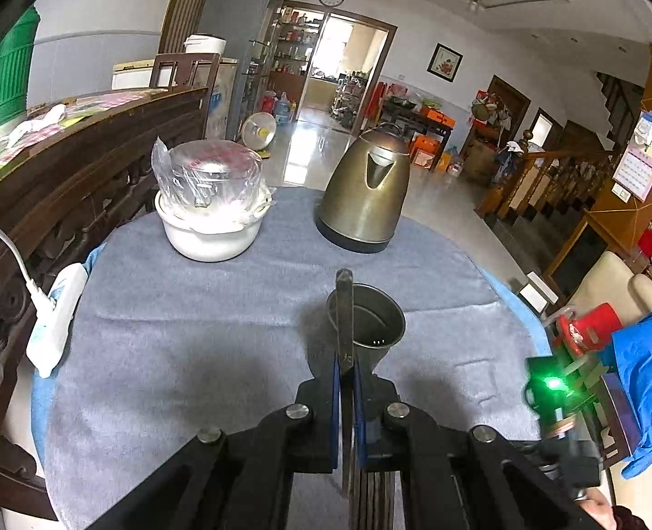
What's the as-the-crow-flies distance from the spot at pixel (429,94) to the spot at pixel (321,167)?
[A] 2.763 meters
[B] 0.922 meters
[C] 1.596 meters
A
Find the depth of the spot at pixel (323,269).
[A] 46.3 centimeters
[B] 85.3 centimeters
A
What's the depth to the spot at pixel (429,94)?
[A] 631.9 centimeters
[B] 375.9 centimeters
B
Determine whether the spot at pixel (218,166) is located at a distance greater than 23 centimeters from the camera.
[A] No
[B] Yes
B
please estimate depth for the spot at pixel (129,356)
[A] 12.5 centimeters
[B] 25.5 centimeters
B
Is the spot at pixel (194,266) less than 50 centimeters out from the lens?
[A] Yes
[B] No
A
